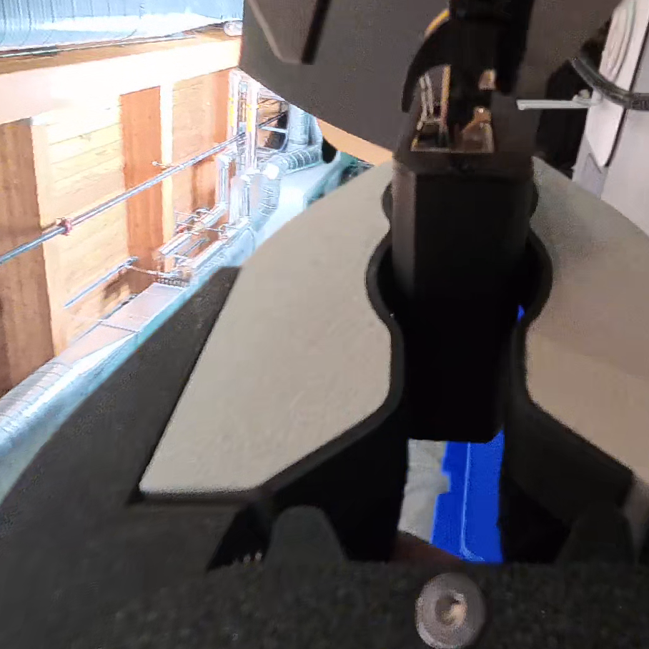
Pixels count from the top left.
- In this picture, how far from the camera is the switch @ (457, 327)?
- About 93 mm.
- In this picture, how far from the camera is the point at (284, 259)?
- About 99 mm.
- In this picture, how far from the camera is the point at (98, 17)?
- About 2709 mm.
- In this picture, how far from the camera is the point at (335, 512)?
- About 78 mm.
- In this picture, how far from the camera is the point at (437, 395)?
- About 103 mm.
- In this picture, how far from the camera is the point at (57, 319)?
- About 4115 mm.
